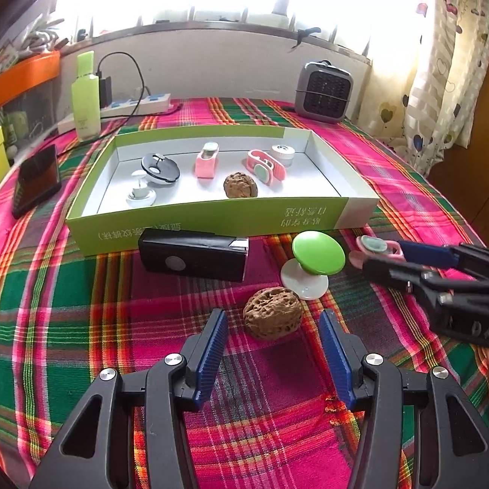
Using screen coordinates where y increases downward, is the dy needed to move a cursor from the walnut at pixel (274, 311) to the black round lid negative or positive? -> negative
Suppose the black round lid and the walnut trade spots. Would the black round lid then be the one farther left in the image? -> no
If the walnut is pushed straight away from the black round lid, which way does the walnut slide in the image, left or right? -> right
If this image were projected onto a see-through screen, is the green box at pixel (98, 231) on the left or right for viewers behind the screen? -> right
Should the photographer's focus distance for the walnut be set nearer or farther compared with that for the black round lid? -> nearer
